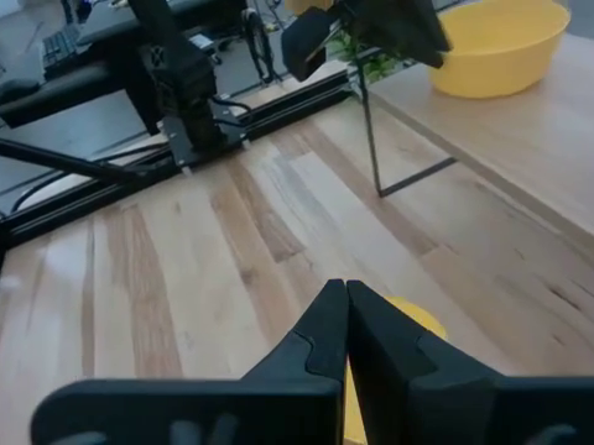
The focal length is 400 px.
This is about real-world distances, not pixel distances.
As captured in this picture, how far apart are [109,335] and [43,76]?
901 millimetres

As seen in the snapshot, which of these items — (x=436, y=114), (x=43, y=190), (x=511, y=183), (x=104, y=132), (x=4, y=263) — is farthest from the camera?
(x=104, y=132)

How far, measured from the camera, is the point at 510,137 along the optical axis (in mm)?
298

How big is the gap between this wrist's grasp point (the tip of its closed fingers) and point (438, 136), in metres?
0.254

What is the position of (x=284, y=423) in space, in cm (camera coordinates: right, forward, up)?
(-0.1, 3.7, -1.9)

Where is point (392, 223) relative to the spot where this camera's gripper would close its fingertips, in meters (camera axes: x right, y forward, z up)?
(0.099, 0.361, 0.019)

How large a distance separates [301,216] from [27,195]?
20.88 inches

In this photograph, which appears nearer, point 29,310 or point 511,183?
point 511,183

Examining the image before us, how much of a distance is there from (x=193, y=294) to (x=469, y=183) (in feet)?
1.167

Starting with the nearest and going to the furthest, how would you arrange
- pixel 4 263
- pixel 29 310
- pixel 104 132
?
pixel 29 310 → pixel 4 263 → pixel 104 132

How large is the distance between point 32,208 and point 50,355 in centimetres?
31.8

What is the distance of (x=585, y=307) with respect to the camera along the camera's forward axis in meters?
0.339

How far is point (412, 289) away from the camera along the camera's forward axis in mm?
398

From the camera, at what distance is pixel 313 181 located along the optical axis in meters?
0.567

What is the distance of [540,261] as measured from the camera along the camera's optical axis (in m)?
0.382

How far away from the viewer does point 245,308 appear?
436mm

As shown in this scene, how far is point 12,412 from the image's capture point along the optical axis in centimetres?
41.4

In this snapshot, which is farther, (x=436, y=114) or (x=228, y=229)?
(x=228, y=229)

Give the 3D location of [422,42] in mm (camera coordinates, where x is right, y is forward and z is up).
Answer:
(101, 319, 144)

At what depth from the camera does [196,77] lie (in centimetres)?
59.4

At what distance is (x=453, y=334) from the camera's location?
0.353m

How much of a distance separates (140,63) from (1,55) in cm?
414.7

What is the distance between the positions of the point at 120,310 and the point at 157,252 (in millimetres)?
91

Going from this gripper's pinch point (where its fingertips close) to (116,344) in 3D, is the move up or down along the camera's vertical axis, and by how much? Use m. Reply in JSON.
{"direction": "down", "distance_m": 0.115}

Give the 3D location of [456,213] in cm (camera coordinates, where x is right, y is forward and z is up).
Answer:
(18.2, 45.6, 1.1)

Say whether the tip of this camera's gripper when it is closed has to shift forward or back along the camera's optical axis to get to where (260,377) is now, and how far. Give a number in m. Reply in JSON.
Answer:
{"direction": "back", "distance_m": 0.050}

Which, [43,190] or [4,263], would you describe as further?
[43,190]
